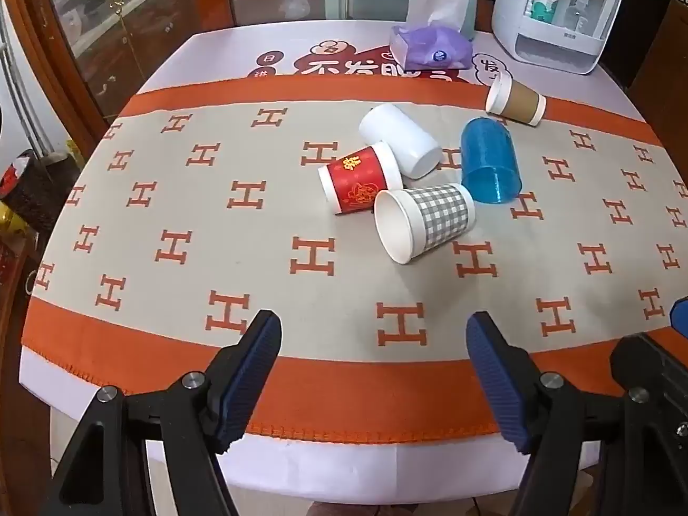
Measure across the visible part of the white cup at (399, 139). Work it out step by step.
Real span ≈ 10.8 cm
Edge pixels: (369, 111), (432, 170)
Span in the image = √((432 - 369)² + (170 - 111)²) = 86 px
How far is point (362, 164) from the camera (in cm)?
33.3
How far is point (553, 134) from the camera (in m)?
0.483
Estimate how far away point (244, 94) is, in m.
0.499
